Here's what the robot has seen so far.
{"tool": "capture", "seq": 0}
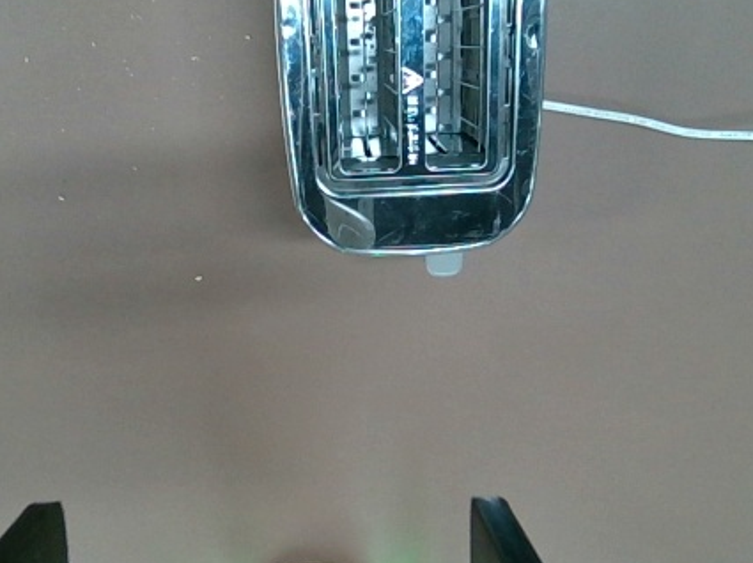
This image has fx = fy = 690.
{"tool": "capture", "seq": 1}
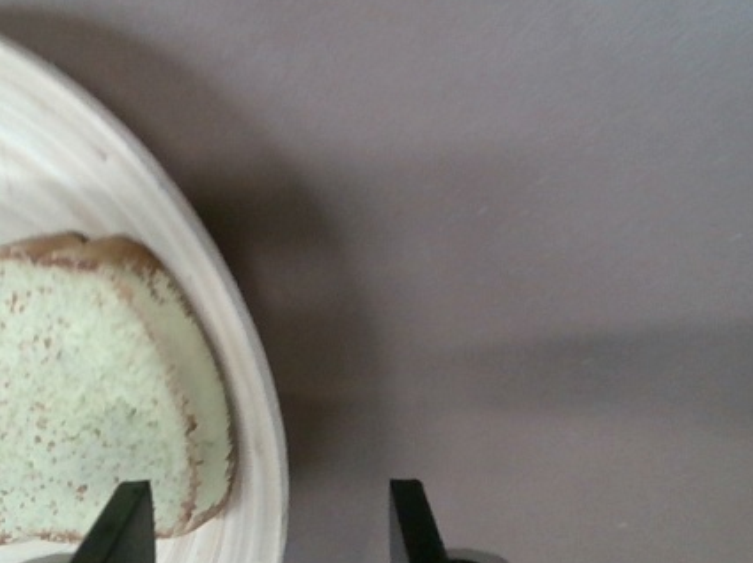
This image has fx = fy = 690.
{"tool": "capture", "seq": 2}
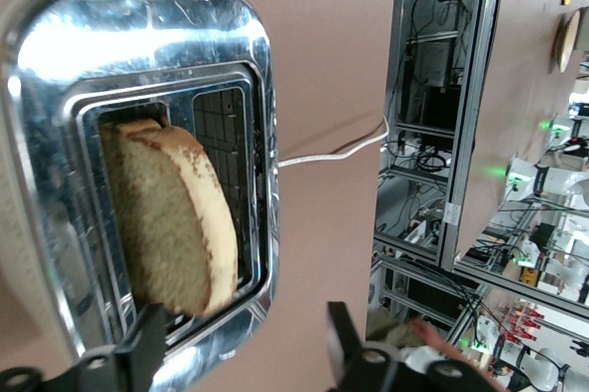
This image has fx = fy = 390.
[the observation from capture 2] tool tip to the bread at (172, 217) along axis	1 in.
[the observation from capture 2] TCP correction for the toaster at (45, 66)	Left: 3 in, up: 4 in.
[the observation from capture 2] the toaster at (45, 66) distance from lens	6 in.
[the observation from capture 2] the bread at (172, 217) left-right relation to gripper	Left.
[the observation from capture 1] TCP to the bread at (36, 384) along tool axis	2 in.
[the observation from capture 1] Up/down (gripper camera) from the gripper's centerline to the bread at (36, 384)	Up.
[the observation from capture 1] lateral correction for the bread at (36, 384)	Left.
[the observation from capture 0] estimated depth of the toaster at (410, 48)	16 in.
